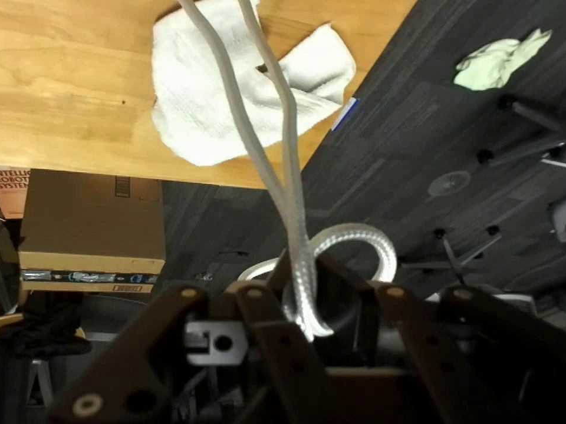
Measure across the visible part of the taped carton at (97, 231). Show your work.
Real span ≈ 32.5 cm
Edges: (21, 229), (163, 233)
Span in the image = √((163 - 21)² + (233 - 229)²) = 142 px
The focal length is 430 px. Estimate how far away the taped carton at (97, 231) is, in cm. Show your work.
Distance from the camera = focal length × real span / span in the image = 430 × 32.5 / 142 = 98.4 cm
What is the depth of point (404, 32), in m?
1.554
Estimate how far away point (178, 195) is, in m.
2.171
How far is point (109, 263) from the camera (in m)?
1.040
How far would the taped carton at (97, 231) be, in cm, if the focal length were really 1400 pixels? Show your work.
Distance from the camera = focal length × real span / span in the image = 1400 × 32.5 / 142 = 320.4 cm
